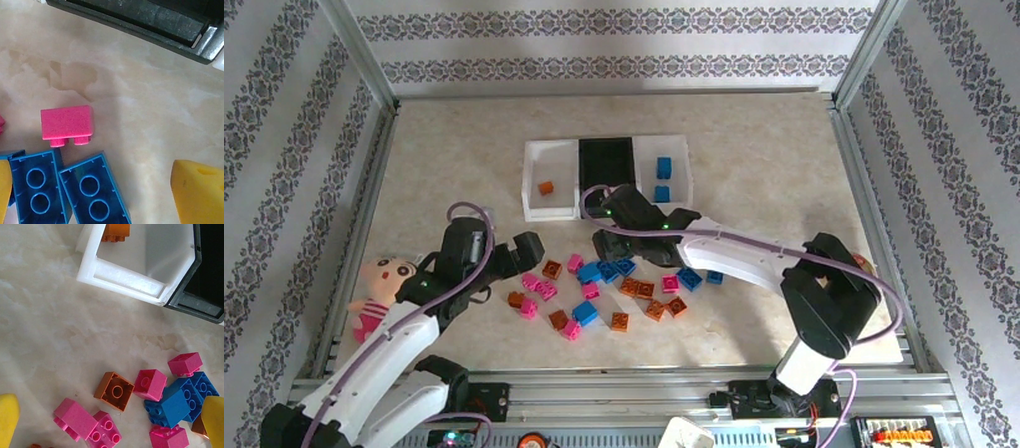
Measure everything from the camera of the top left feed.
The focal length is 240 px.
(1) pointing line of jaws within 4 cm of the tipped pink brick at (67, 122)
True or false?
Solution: True
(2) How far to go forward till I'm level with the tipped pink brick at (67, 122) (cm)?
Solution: 5.5
